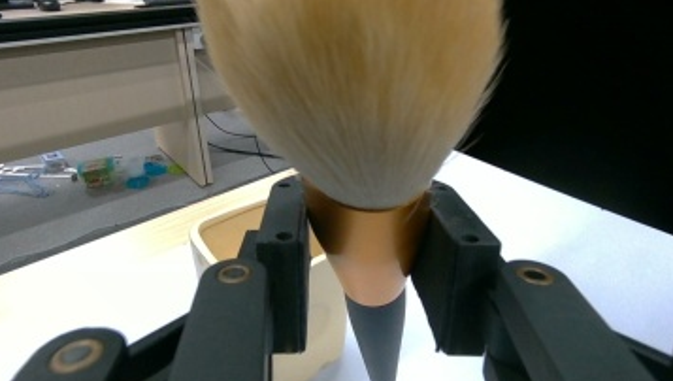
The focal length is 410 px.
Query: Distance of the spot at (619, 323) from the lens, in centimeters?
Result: 34.0 cm.
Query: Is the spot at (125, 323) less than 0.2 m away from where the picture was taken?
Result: No.
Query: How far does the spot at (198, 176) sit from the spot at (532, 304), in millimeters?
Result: 1860 mm.
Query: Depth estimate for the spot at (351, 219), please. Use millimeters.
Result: 83 mm.
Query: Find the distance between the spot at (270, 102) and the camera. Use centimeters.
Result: 6.4 cm.
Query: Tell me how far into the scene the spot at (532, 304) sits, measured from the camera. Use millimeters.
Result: 63 mm.
